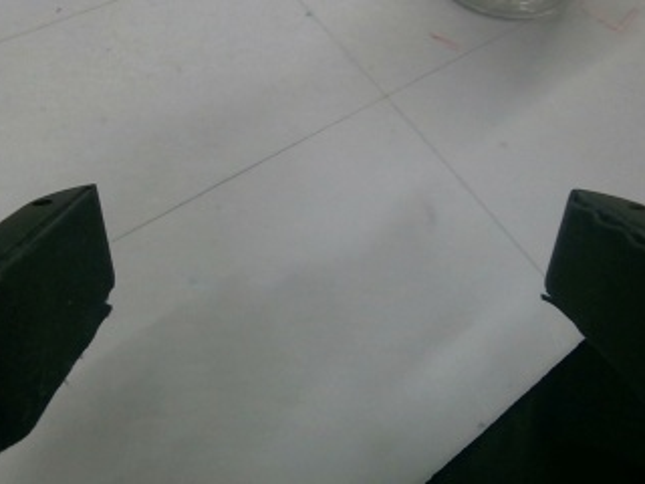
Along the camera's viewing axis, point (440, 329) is 13.5 centimeters out.
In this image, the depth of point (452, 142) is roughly 16.4 centimeters.
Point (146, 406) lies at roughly 11.4 centimeters from the camera.
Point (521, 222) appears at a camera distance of 15.5 centimeters.
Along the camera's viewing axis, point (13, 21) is 15.7 centimeters out.
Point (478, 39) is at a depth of 18.7 centimeters.
